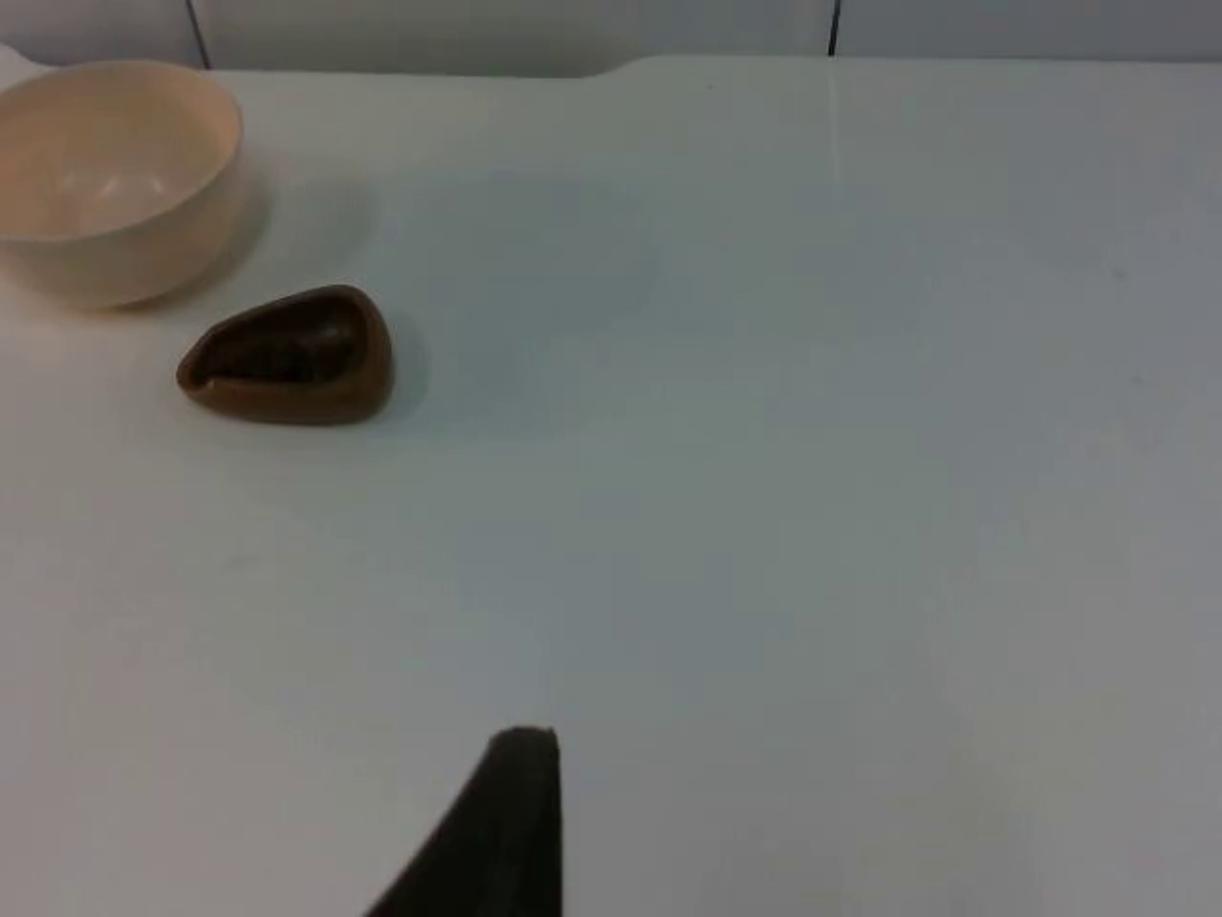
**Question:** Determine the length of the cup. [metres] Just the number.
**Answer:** 0.092

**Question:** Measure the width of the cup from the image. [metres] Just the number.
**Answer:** 0.061

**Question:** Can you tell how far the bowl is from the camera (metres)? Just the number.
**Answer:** 0.626

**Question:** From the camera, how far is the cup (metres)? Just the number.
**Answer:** 0.534

